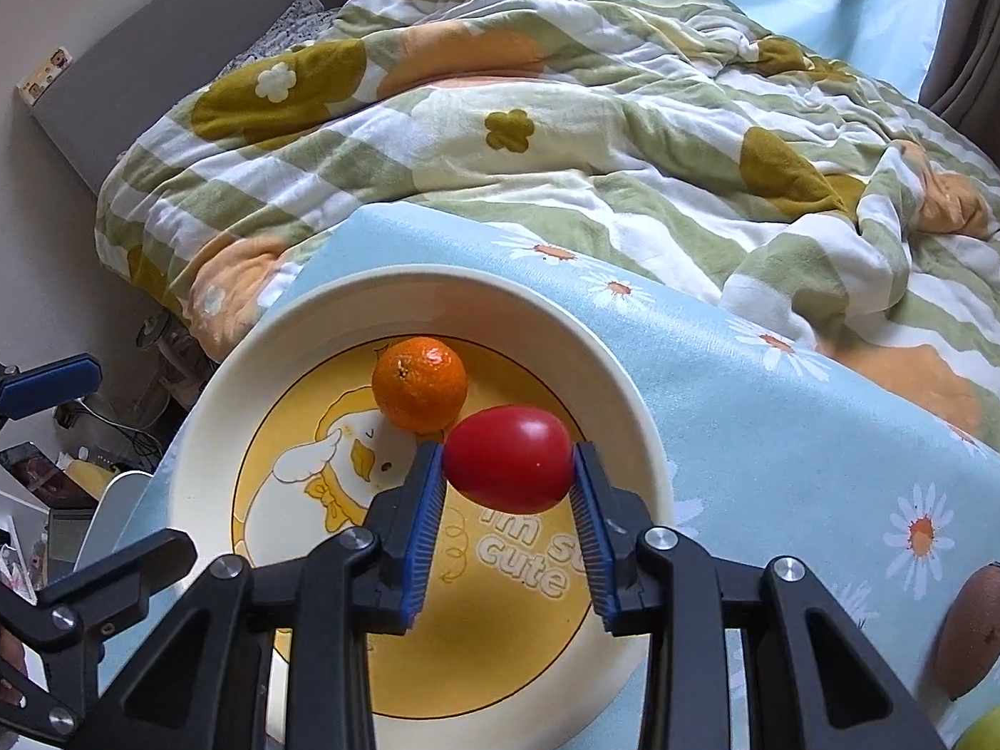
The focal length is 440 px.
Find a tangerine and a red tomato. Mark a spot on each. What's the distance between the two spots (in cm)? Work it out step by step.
Tangerine: at (419, 385), depth: about 15.5 cm
Red tomato: at (508, 458), depth: about 10.8 cm
Difference across the image: about 3.5 cm
Depth difference = 15.5 - 10.8 = 4.7 cm
Distance = sqrt(difference across the image^2 + depth difference^2) = sqrt(3.5^2 + 4.7^2) = 5.9 cm
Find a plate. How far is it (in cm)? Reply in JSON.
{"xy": [332, 316], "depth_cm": 18.6}
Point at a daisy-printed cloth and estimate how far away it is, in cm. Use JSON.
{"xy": [788, 415], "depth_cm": 16.0}
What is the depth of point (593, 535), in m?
0.083
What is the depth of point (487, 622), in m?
0.135
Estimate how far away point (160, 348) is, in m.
0.869
